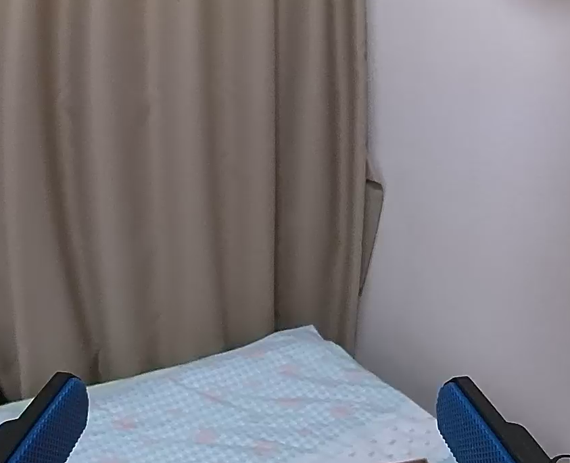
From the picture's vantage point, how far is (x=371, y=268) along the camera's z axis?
1.14 meters

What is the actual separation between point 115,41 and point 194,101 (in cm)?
21.5

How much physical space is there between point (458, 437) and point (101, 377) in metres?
1.09

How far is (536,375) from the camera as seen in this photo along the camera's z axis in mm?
724

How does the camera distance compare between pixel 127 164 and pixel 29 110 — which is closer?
pixel 29 110

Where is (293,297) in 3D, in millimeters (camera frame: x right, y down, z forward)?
(26, 192, 1206)

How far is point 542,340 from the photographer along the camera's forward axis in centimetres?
71.0

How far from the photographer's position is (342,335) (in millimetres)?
1229

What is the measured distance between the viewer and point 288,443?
2.471 feet

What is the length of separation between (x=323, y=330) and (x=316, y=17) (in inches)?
35.30

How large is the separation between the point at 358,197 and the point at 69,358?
0.84m

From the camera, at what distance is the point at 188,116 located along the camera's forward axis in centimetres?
85.6

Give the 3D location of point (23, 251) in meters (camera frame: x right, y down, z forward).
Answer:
(-0.525, 0.031, 0.723)

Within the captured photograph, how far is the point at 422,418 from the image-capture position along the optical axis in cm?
81.1

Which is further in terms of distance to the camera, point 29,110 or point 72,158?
point 72,158

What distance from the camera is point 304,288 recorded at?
1207 millimetres

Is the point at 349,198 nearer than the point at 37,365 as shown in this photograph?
No

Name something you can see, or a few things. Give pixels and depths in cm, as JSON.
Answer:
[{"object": "light-blue checked cloth", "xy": [155, 453], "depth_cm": 69.3}]
